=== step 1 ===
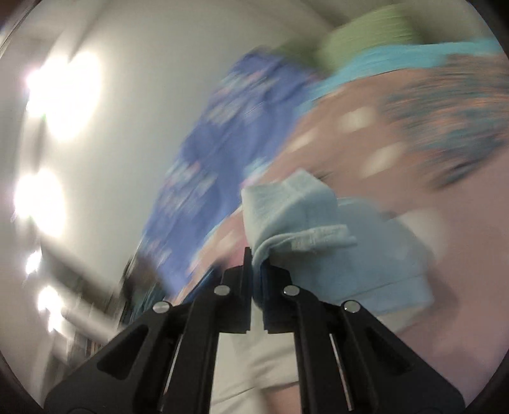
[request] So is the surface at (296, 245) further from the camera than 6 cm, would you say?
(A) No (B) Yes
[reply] B
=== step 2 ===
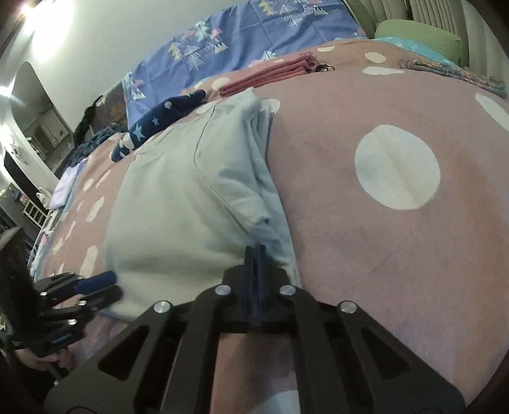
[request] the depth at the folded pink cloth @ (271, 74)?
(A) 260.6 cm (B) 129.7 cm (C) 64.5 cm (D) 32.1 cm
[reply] D
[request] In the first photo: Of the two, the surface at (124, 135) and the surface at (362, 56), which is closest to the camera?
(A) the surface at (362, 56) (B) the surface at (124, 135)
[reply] A
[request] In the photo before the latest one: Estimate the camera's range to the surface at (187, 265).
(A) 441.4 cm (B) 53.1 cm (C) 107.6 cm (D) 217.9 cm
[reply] C
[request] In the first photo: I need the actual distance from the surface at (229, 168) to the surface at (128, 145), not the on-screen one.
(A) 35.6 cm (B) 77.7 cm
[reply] B
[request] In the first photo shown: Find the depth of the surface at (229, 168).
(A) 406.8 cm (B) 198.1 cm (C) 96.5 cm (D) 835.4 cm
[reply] C
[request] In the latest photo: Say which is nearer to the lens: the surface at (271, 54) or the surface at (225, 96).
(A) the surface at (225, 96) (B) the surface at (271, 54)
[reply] A
